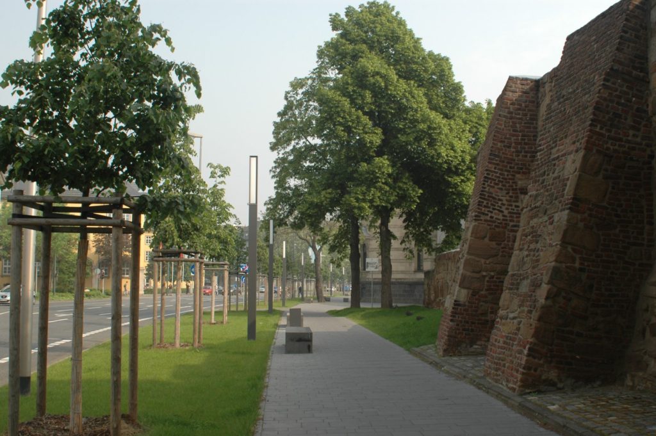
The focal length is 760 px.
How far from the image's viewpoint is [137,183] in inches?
304

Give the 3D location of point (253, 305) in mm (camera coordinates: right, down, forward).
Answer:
(-1952, 2278, 19812)

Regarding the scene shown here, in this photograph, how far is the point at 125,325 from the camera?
1064 inches

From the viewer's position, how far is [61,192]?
24.2 ft

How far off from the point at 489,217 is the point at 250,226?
7.55 meters

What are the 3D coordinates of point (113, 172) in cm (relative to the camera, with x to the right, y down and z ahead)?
(-214, -45, 758)

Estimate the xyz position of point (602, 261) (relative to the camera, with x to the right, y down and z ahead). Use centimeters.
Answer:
(369, 59, 1020)

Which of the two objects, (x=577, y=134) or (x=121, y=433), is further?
(x=577, y=134)

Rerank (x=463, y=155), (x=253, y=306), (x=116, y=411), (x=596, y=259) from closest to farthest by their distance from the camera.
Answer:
1. (x=116, y=411)
2. (x=596, y=259)
3. (x=253, y=306)
4. (x=463, y=155)

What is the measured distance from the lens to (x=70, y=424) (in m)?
7.02

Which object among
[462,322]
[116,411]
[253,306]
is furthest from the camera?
[253,306]

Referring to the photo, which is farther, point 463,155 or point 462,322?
point 463,155

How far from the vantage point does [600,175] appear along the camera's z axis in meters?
10.2

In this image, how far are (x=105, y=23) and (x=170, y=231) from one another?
14545mm

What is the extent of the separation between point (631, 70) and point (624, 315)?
331cm

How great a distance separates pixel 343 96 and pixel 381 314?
31.9 ft

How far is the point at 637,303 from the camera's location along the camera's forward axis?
1033cm

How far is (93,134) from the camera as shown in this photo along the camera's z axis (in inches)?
288

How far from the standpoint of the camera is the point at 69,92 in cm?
742

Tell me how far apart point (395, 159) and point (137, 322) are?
88.4 feet

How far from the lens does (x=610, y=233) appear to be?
10.2 metres

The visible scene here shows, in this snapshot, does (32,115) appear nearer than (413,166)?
Yes

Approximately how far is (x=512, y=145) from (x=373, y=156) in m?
19.0
